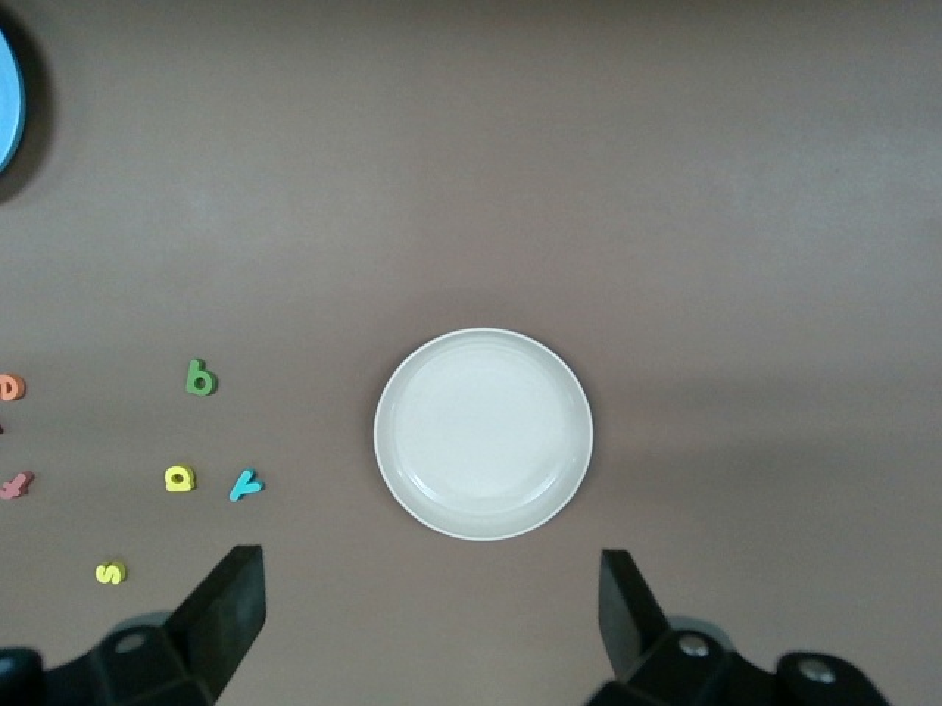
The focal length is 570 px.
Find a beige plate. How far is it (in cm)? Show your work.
Location: (484, 433)
Opposite edges: (374, 434), (593, 434)
Size in the image = 593 − 374 = 219 px
Physical size ≈ 19.9 cm
Distance from the camera = focal length × physical size ÷ size in the image = 570 × 19.9 ÷ 219 = 51.8 cm
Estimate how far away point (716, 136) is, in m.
0.503
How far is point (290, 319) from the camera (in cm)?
53.2
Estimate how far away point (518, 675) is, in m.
0.572
